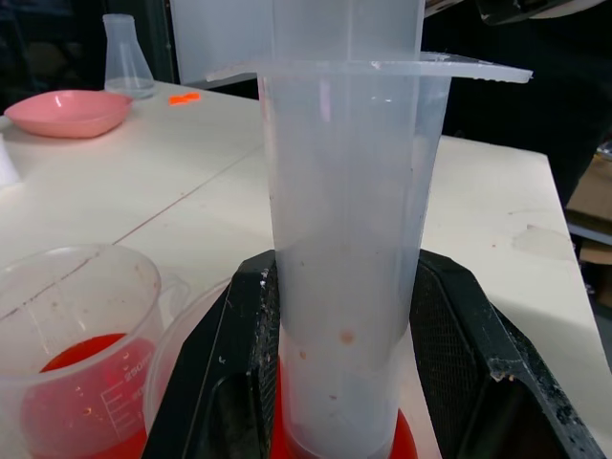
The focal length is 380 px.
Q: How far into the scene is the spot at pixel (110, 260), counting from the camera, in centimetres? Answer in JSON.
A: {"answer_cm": 18.9}
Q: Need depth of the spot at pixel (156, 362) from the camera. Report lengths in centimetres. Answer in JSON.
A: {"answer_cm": 13.2}
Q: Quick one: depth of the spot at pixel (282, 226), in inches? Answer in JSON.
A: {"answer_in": 3.2}
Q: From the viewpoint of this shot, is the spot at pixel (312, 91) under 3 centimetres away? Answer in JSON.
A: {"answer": false}
